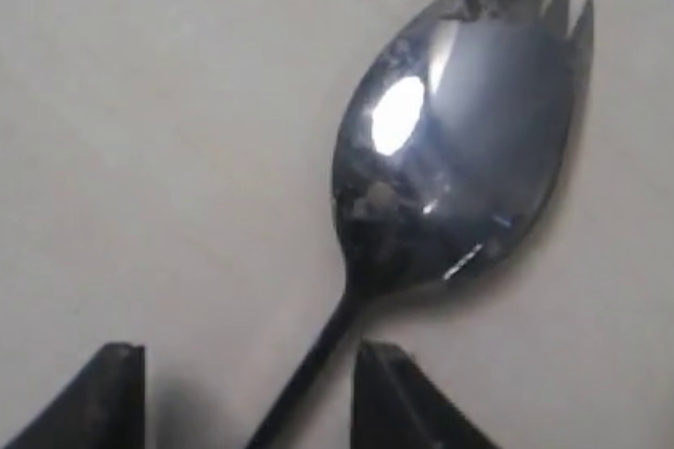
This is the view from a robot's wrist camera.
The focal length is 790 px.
side shift to align with the spoon at (454, 137) (metres; positive means right):
0.03
the spoon at (454, 137) depth from viewpoint (metres):
0.13
up/down move to align with the spoon at (454, 137) (tool frame) (metres; count down as positive):
-0.04
